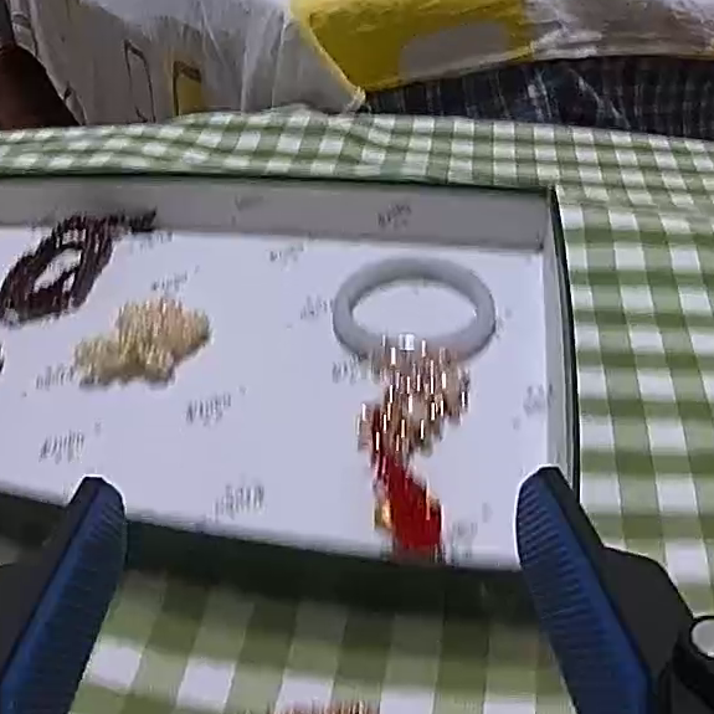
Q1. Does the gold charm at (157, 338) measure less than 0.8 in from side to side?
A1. no

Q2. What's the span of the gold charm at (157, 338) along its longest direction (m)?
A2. 0.053

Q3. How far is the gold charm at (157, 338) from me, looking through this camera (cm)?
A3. 30.6

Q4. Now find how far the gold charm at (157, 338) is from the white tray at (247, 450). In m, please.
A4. 0.065

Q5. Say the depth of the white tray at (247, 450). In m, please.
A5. 0.272

